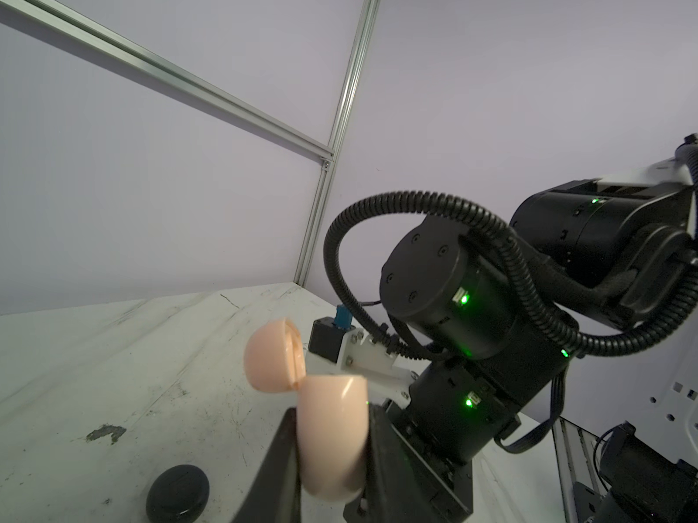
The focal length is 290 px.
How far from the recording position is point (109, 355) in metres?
0.390

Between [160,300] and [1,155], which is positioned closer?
[1,155]

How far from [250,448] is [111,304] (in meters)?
0.371

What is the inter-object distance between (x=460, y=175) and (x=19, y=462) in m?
0.825

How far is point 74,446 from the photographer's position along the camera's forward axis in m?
0.272

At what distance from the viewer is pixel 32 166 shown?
39.2 cm

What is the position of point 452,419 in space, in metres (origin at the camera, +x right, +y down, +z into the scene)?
(0.065, 0.094, 0.192)

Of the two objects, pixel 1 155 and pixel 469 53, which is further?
pixel 469 53

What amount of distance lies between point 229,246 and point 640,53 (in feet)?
2.988

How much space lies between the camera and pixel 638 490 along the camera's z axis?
32.2cm

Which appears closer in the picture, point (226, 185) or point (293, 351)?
point (293, 351)

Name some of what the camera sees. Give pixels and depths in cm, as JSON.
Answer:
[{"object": "open pink case", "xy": [333, 452], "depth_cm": 7.5}]

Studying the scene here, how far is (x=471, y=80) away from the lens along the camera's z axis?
2.339 feet

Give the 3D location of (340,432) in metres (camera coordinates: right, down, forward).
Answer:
(-0.003, 0.041, 0.076)

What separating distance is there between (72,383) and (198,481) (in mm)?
207

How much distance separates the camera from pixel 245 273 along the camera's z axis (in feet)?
2.577

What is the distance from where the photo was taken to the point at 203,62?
524 millimetres

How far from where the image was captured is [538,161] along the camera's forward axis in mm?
654
